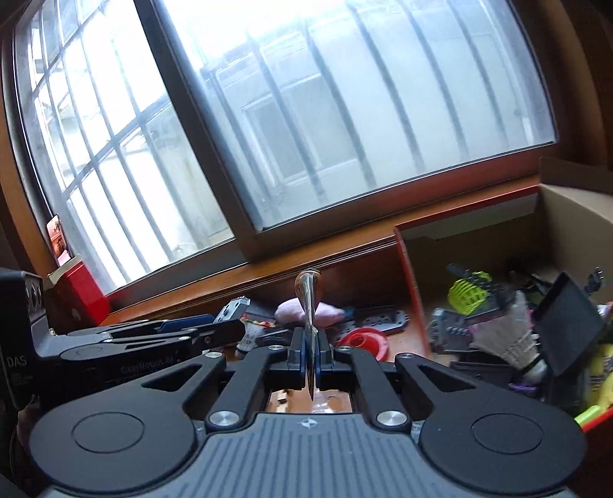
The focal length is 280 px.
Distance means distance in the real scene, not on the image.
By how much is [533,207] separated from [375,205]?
0.270 metres

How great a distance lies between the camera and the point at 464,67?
44.7 cm

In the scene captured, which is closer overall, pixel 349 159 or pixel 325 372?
pixel 325 372

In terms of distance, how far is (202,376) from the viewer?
0.072m

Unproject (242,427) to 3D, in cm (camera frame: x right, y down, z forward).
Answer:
(-1.4, 3.5, 5.3)

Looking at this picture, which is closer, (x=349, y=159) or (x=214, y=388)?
(x=214, y=388)

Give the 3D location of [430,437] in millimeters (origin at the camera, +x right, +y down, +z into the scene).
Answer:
(25, 35, 47)

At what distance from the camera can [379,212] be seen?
48.9 cm

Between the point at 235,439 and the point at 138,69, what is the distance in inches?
33.15

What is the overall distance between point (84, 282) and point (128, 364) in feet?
2.582

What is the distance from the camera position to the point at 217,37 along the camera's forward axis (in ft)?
1.443

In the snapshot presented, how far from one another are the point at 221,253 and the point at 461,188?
0.503m

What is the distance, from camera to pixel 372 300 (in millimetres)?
438

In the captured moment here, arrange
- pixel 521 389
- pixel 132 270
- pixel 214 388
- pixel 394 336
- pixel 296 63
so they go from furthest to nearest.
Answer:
pixel 132 270 → pixel 296 63 → pixel 394 336 → pixel 521 389 → pixel 214 388

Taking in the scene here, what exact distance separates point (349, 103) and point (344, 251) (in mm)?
344

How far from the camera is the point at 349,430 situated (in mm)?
53

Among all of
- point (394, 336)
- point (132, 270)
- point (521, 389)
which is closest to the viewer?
point (521, 389)

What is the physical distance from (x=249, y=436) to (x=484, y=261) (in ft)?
1.373

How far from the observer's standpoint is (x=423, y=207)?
1.522 feet

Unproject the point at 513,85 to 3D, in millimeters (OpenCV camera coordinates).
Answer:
(473, -420, 432)

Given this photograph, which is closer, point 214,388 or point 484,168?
point 214,388

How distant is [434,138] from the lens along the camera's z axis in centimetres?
53.9

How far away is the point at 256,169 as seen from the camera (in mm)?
599
